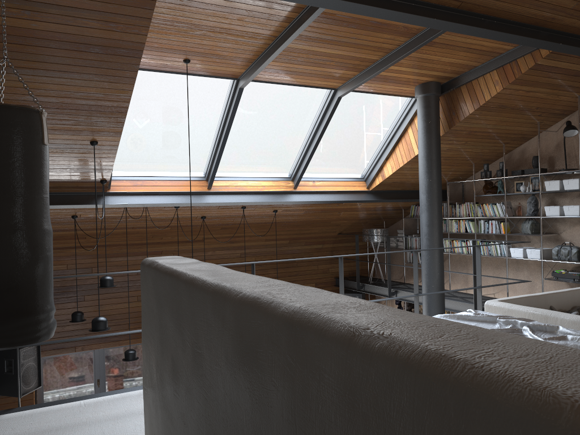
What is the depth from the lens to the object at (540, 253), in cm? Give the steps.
Opposite edges: (526, 253), (552, 253)
True size across the line of sight ≈ 34.8 cm
Apparent size = 552 - 526 = 26 px
Focal length ≈ 500 px
Depth = focal length * true size / apparent size = 500 * 34.8 / 26 = 669.2 cm
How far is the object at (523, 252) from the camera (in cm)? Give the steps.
Opposite edges: (509, 249), (533, 248)
True size across the line of sight ≈ 34.2 cm
Apparent size = sqrt((533 - 509)^2 + (249 - 248)^2) = 24 px
Depth = focal length * true size / apparent size = 500 * 34.2 / 24 = 712.5 cm
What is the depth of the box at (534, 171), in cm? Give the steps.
Opposite edges: (524, 172), (547, 170)
True size across the line of sight ≈ 31.8 cm
Apparent size = sqrt((547 - 524)^2 + (172 - 170)^2) = 23 px
Depth = focal length * true size / apparent size = 500 * 31.8 / 23 = 691.3 cm
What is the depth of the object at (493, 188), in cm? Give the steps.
Opposite edges: (484, 183), (502, 183)
True size across the line of sight ≈ 26.5 cm
Apparent size = 502 - 484 = 18 px
Depth = focal length * true size / apparent size = 500 * 26.5 / 18 = 736.1 cm
